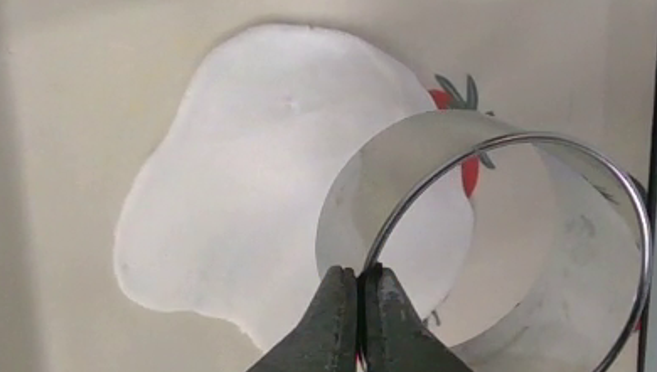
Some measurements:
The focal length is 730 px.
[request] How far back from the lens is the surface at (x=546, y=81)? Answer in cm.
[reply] 27.6 cm.
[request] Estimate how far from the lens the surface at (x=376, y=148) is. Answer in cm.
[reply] 17.3 cm.
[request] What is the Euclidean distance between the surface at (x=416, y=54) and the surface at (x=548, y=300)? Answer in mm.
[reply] 99 mm.
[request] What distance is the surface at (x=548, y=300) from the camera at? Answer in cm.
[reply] 18.4 cm.
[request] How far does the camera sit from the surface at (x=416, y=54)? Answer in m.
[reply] 0.244 m.
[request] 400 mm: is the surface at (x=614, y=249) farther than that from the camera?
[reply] No.
